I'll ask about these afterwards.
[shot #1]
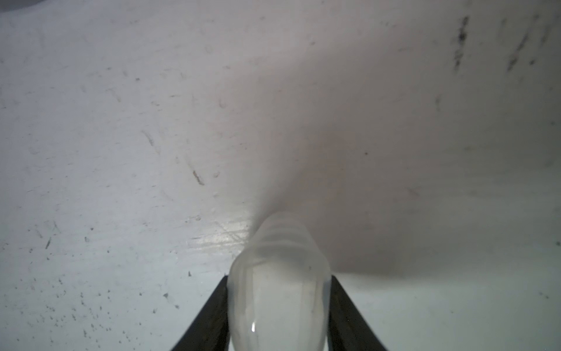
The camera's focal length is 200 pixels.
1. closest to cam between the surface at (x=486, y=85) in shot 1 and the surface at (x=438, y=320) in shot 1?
The surface at (x=486, y=85) in shot 1.
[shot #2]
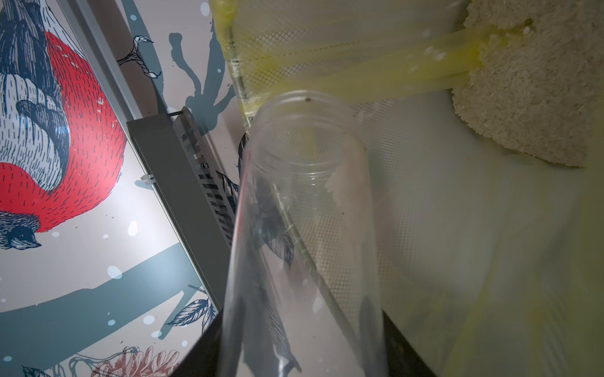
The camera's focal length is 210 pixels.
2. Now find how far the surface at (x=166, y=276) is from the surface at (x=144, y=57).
About 353 mm.
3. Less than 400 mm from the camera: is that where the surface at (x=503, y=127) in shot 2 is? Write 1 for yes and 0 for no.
1
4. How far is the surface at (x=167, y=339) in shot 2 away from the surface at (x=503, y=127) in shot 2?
About 612 mm.
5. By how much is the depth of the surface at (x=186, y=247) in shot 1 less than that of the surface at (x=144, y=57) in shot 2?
222 mm.
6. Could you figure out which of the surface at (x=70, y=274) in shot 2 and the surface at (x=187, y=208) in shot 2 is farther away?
The surface at (x=70, y=274) in shot 2.
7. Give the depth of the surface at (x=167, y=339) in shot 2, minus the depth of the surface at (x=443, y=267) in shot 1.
310 mm.
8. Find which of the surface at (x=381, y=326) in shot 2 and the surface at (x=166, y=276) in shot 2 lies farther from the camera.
The surface at (x=166, y=276) in shot 2.
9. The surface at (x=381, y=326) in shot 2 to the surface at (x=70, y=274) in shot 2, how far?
About 489 mm.
